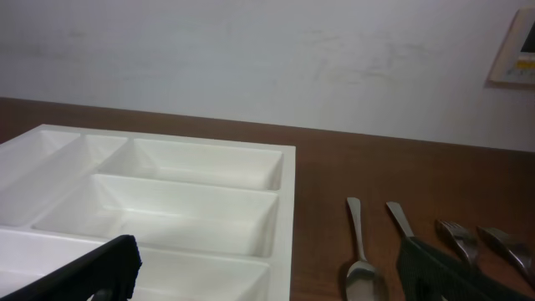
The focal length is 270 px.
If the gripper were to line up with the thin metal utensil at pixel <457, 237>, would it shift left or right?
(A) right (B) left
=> A
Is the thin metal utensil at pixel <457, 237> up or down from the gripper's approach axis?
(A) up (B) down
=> B
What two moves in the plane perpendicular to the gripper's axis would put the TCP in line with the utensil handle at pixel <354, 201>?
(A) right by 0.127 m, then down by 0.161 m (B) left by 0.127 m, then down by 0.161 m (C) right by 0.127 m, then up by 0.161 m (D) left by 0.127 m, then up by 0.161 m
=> A
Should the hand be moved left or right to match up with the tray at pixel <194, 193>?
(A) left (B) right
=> A
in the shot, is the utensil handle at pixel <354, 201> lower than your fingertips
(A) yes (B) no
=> B
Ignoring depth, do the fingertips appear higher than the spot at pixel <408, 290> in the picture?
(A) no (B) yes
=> B
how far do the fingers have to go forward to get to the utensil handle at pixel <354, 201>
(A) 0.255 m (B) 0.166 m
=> A
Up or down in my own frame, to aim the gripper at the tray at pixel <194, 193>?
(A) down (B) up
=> A
